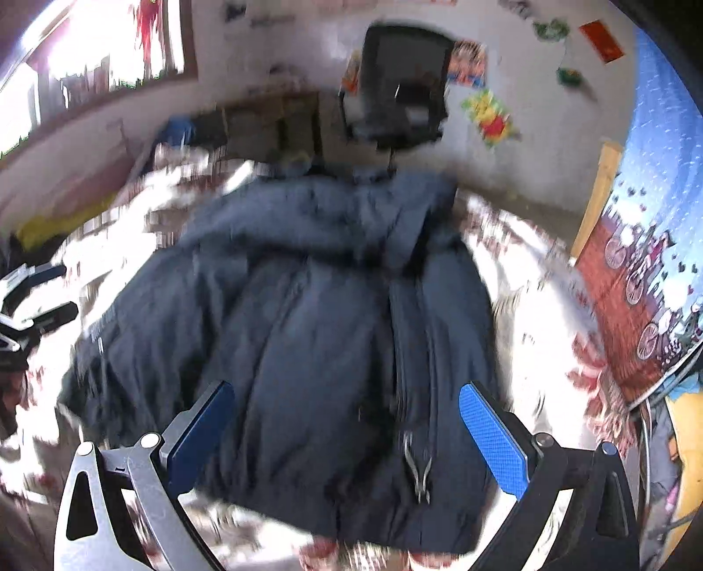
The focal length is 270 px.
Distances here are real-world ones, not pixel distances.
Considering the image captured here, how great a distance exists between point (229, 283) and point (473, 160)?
6.519 ft

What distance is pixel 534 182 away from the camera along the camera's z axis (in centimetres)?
153.1

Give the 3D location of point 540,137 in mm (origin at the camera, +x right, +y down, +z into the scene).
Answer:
(1386, -1200, 1268)

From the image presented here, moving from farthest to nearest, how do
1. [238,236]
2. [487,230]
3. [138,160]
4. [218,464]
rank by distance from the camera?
[138,160], [487,230], [238,236], [218,464]

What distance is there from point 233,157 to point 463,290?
0.98 metres

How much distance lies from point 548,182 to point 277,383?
227.0cm

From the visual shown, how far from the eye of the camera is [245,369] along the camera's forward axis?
0.25 meters

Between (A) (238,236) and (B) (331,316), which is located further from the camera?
(A) (238,236)

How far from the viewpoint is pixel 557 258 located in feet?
1.16

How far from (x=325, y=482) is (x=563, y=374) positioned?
10.29 inches

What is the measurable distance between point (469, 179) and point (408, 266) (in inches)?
73.82

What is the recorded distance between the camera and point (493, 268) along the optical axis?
33.4cm

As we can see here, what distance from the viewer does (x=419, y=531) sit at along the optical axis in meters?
0.16

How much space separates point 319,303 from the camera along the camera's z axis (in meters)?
0.30

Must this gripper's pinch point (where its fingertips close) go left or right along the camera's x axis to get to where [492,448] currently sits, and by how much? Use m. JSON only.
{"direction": "right", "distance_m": 0.050}

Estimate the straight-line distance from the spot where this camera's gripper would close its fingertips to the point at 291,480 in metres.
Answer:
0.13

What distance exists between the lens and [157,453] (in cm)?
5.8

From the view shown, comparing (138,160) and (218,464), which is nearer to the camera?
(218,464)

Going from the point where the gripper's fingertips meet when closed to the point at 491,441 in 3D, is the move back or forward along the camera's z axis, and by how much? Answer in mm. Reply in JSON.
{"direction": "back", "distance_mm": 53}

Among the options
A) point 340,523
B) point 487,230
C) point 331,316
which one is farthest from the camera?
point 487,230

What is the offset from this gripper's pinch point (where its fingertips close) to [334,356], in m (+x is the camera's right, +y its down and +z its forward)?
(-0.012, 0.010, 0.110)

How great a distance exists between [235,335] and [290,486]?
0.16m

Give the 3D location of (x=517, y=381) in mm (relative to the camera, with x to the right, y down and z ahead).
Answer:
(185, 83, 241)

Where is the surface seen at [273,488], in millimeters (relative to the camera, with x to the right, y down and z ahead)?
(-61, 154, 182)

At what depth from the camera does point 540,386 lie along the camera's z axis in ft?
0.73

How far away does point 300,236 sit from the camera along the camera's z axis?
0.32 meters

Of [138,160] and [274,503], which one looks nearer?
[274,503]
